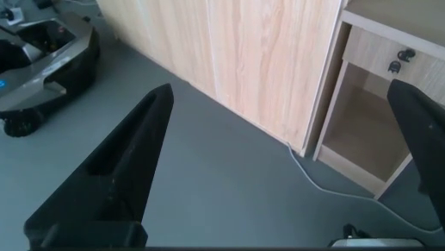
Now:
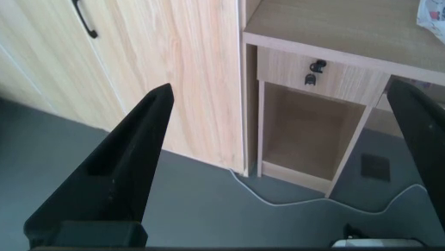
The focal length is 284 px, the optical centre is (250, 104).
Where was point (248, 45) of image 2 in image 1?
[343, 23]
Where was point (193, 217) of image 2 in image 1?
[246, 176]
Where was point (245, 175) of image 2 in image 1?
[301, 155]
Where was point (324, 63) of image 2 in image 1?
[414, 53]
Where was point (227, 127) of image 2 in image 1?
[300, 100]
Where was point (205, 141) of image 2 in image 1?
[275, 111]
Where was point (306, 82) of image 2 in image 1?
[390, 69]
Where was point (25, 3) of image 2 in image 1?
out of view
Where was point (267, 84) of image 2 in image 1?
[350, 65]
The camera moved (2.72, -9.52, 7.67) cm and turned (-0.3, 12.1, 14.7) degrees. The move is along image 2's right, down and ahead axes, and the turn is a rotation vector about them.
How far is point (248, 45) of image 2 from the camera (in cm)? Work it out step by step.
Same point in image 1: (343, 23)
Lens distortion: small
Without the rotation = (343, 23) rotated by (0.3, -12.1, -14.7) degrees = (258, 12)
Parallax in y = 12 - 45 = -33 px
Pixels from centre = 12 - 104 = -92 px
Depth = (focal length · move down - pixels from centre · move ahead) / parallax = (284 · (-9.52) - (-92) · 7.67) / (-33) = (-2703.68 - (-705.64)) / (-33) = -1998.04 / (-33) = 60.5 cm
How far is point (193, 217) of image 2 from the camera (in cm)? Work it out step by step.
Same point in image 1: (246, 176)
Lens distortion: small
Without the rotation = (246, 176) rotated by (0.3, -12.1, -14.7) degrees = (204, 182)
Parallax in y = 182 - 217 = -35 px
Pixels from centre = 182 - 104 = 78 px
Depth = (focal length · move down - pixels from centre · move ahead) / parallax = (284 · (-9.52) - 78 · 7.67) / (-35) = (-2703.68 - 598.26) / (-35) = -3301.94 / (-35) = 94.3 cm
